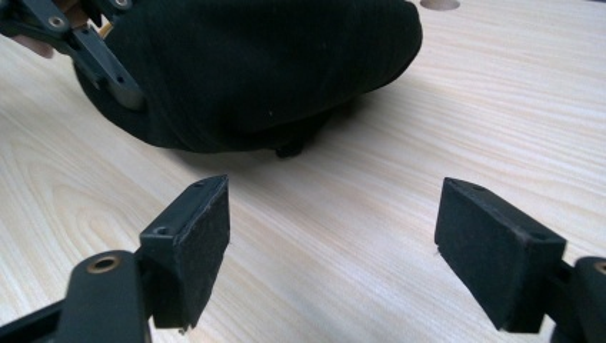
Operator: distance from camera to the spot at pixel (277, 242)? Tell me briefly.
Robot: The spot at pixel (277, 242) has a depth from the camera of 7.2 inches.
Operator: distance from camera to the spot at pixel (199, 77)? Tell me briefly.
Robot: The spot at pixel (199, 77) has a depth from the camera of 5.8 inches.
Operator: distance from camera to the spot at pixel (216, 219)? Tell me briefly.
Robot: The spot at pixel (216, 219) has a depth from the camera of 3.4 inches.
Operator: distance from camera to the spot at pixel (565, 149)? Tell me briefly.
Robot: The spot at pixel (565, 149) has a depth from the camera of 8.4 inches.
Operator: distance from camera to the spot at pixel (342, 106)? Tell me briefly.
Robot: The spot at pixel (342, 106) has a depth from the camera of 10.5 inches.
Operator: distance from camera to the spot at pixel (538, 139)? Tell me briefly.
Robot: The spot at pixel (538, 139) has a depth from the camera of 8.7 inches.
